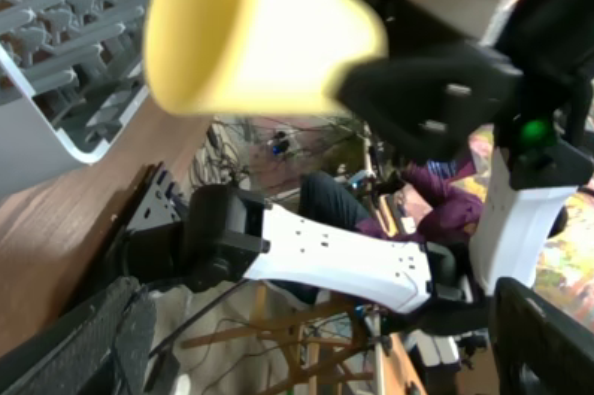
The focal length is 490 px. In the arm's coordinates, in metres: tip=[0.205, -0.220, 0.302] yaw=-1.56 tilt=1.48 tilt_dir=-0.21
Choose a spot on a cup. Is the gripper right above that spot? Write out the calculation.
Cup: at (254, 17)
Where the gripper would land: left of the image
Offset right in the image ≈ -0.019 m (measured parallel to the ground, though from here the point appears right of the landing spot)
Offset up in the image ≈ 0.095 m
Image right, in the arm's axes = (cos(yaw), sin(yaw)) = (cos(-1.56), sin(-1.56)) = (0.011, -1.000)
Image up, in the arm's axes = (-sin(yaw), cos(yaw)) = (1.000, 0.011)
Move = offset right × image right + offset up × image up = -0.019 × (0.011, -1.000) + 0.095 × (1.000, 0.011) = (0.095, 0.020) m
Target = tip + move = (0.205, -0.220) + (0.095, 0.020) = (0.300, -0.200) m
Distance to move = √(0.095² + 0.020²) = 0.097 m
Lined up (within 0.02 m)? 0.097 ≥ 0.02, so no
